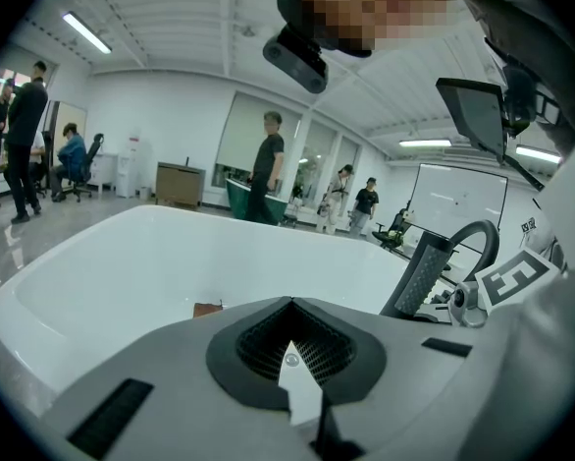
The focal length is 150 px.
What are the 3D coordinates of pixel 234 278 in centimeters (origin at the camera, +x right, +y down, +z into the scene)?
(-27.1, 24.5, 70.9)

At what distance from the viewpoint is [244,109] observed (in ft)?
8.128

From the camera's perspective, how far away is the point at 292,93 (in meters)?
2.354

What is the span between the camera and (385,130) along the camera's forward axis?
8.527 feet

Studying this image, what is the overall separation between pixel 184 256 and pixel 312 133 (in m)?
3.567

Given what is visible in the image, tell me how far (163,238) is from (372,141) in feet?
15.053

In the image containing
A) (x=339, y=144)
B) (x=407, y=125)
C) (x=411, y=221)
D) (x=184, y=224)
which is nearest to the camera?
(x=184, y=224)

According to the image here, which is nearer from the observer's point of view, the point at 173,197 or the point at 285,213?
the point at 173,197

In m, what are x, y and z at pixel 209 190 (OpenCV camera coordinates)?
(-1.644, -0.839, 2.835)

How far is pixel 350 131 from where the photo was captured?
319.6 centimetres

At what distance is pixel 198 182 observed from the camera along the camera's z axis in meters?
2.230

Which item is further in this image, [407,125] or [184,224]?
[407,125]

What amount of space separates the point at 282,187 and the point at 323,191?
109.9 cm

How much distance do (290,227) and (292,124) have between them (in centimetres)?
234.5

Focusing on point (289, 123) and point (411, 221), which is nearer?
point (411, 221)

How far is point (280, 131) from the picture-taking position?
2.862 m

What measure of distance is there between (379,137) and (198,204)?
170.79 inches

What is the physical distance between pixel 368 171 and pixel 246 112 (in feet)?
11.595

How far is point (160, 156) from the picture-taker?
2.211 m

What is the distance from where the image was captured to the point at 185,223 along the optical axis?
58.6 cm

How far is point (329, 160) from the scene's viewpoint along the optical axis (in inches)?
133.59

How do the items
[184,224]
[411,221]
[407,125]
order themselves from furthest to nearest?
[407,125] > [411,221] > [184,224]

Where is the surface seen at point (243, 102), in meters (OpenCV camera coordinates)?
(-0.920, -2.645, 2.406)
